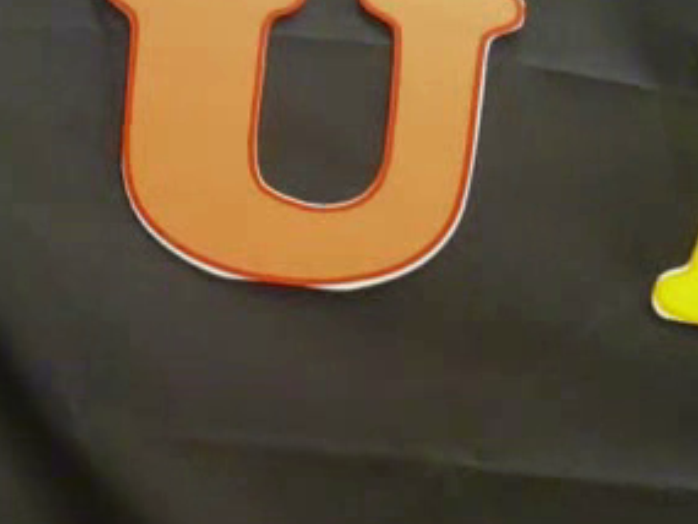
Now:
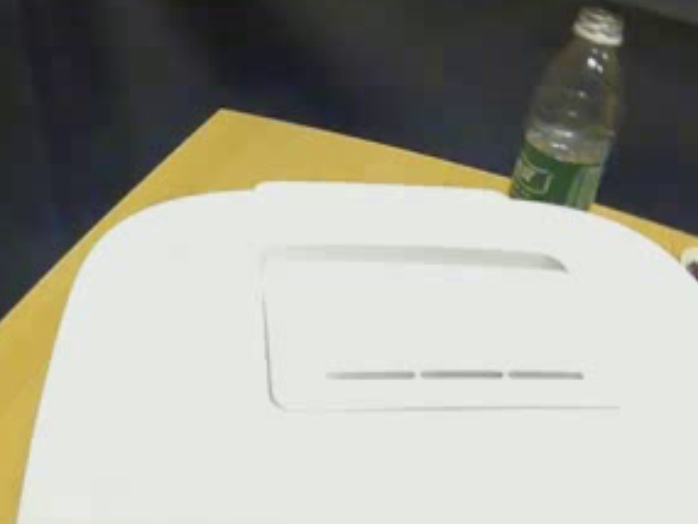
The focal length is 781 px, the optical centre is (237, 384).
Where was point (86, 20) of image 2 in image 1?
out of view
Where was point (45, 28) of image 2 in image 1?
out of view
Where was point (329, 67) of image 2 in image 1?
out of view
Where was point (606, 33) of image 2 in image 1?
out of view
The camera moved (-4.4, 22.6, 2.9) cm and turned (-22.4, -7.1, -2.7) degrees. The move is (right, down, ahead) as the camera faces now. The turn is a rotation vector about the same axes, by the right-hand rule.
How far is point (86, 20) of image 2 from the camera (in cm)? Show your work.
Match in image 1: out of view, so can't triangulate
Depth by eye ≈ 68.2 cm
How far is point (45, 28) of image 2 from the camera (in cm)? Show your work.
Match in image 1: out of view, so can't triangulate
Depth by eye ≈ 69.4 cm
